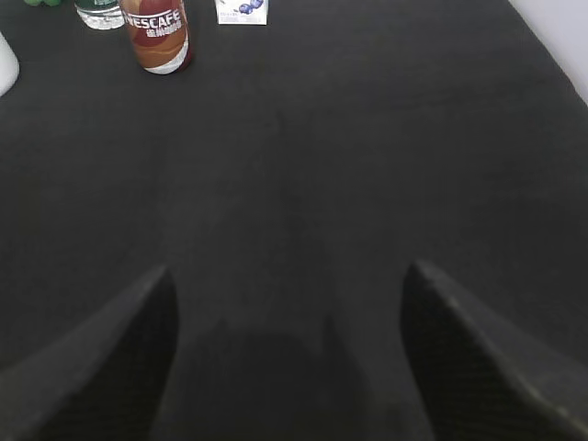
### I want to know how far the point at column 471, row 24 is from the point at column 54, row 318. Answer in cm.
Straight line: 46.0 centimetres.

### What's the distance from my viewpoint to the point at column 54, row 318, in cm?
It's about 28.8 centimetres away.

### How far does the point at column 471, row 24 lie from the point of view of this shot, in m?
About 0.470 metres from the camera.

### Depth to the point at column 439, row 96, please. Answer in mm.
The depth is 404 millimetres.

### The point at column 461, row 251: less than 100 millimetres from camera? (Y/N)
N

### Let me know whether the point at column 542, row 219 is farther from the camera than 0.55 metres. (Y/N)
N

